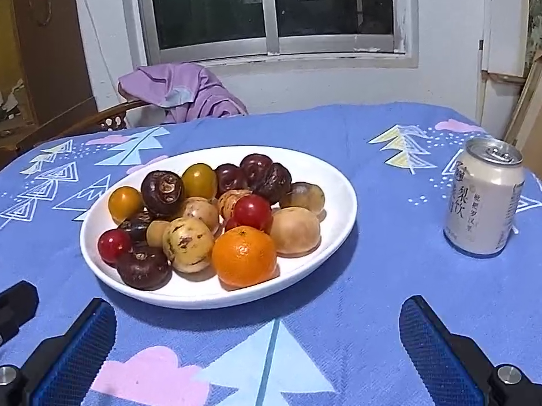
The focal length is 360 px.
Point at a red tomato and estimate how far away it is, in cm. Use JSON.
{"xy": [251, 211], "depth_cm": 27.6}
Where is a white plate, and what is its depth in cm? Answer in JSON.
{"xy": [226, 297], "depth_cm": 21.9}
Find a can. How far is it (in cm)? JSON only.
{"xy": [489, 168], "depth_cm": 23.7}
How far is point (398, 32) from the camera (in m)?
1.28
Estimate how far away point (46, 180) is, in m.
0.50
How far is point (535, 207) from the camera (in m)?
0.31
